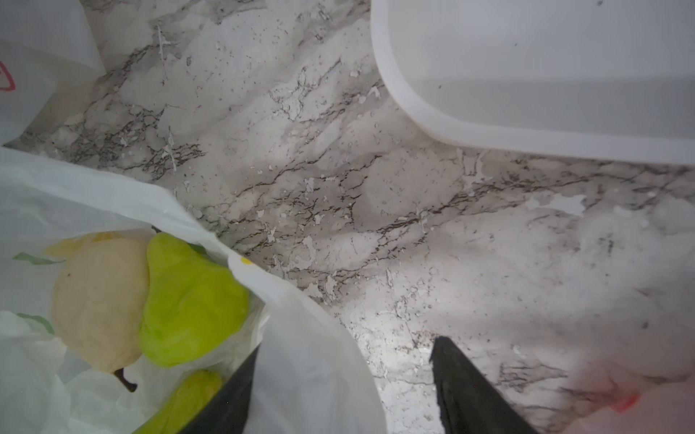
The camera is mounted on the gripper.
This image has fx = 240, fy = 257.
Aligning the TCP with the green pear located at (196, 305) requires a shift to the left.
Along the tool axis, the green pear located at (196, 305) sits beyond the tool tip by 4 centimetres.
